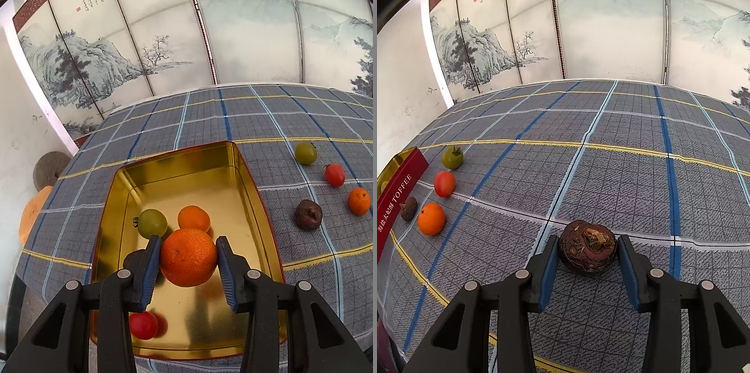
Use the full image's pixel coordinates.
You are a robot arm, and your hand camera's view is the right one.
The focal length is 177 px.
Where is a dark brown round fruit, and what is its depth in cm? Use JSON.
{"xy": [587, 247], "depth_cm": 10.6}
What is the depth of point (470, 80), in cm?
104.9
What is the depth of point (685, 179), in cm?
16.5
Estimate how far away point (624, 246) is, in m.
0.10
